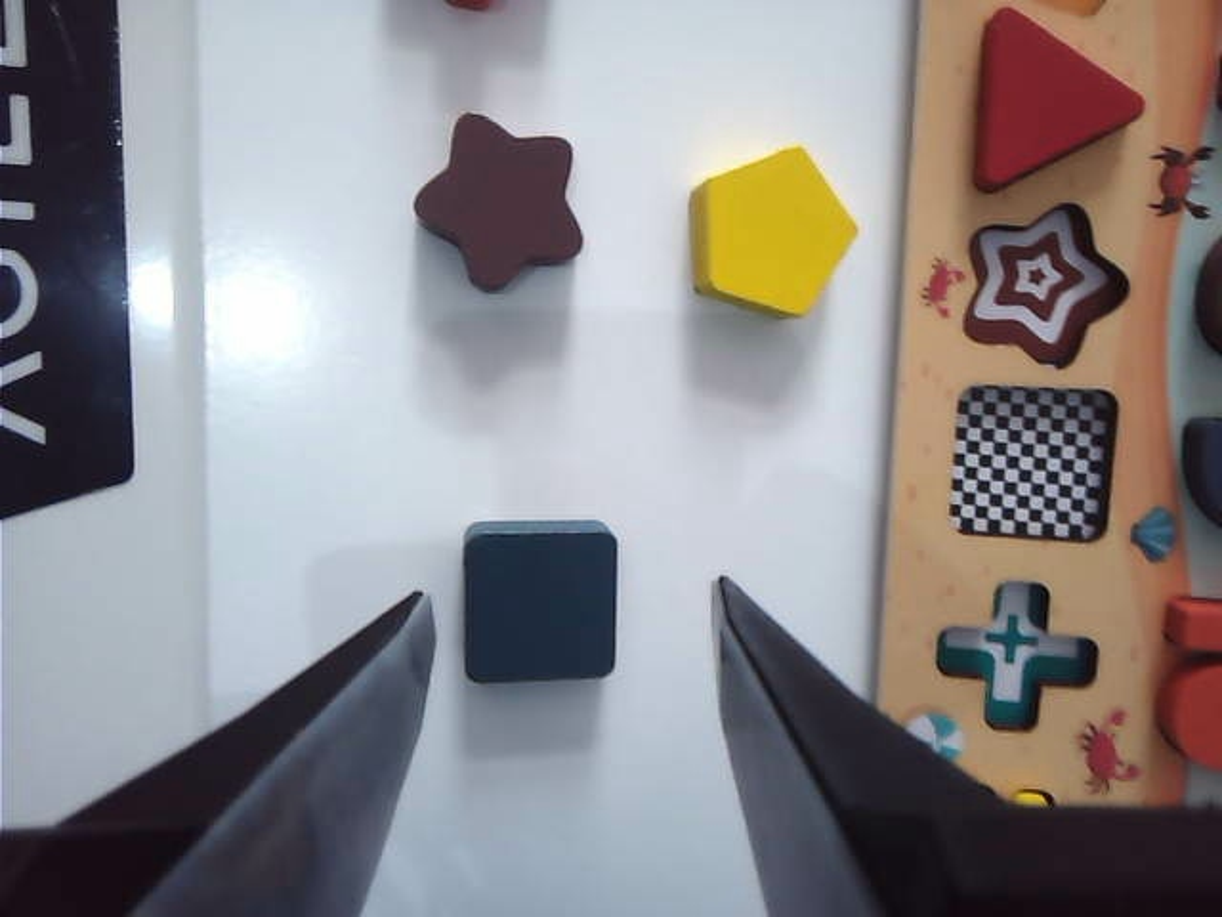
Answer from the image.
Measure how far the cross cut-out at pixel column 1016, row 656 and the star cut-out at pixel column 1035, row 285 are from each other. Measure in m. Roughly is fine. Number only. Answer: 0.09
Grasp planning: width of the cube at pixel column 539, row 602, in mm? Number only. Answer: 34
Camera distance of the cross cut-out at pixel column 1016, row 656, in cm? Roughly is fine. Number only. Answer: 22
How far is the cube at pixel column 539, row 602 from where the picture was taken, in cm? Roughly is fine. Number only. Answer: 19
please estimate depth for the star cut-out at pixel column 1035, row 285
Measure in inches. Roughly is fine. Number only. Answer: 8
